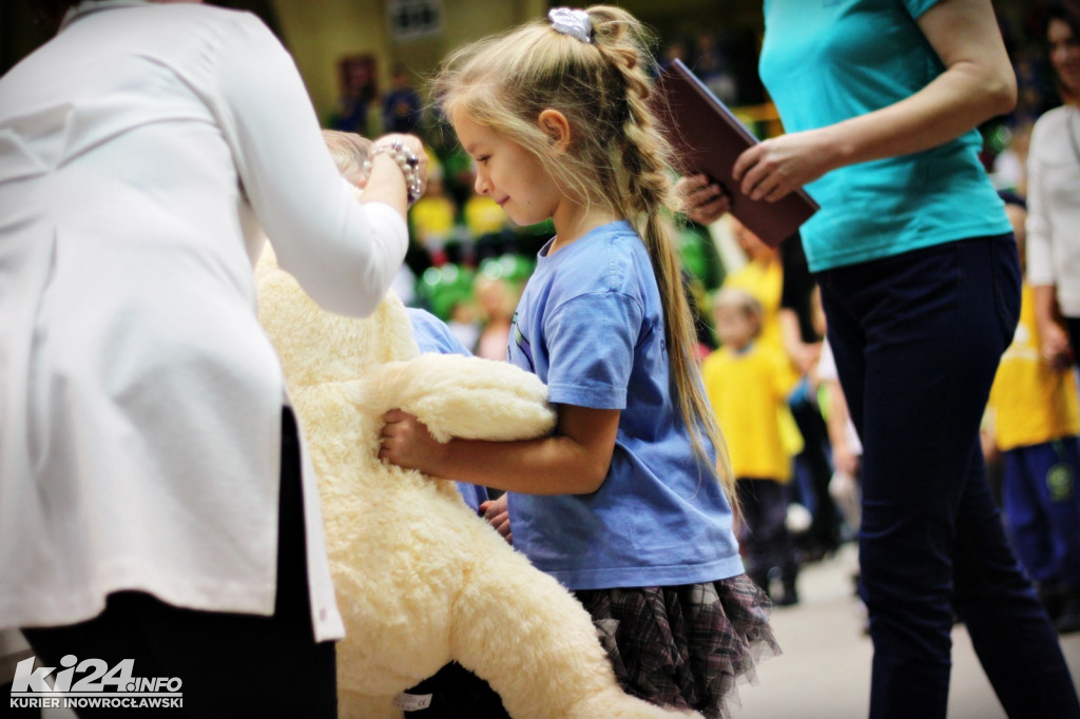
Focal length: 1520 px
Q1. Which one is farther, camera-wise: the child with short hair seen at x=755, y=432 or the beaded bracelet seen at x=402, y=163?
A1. The child with short hair

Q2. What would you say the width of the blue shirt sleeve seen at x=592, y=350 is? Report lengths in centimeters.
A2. 14.2 centimeters

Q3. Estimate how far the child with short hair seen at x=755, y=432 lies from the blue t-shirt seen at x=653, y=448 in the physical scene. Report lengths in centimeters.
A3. 268.7 centimeters

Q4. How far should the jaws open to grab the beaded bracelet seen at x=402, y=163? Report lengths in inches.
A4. 2.9 inches

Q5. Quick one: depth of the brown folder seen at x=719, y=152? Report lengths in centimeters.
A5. 209.6 centimeters

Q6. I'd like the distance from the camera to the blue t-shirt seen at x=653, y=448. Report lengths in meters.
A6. 1.926 meters

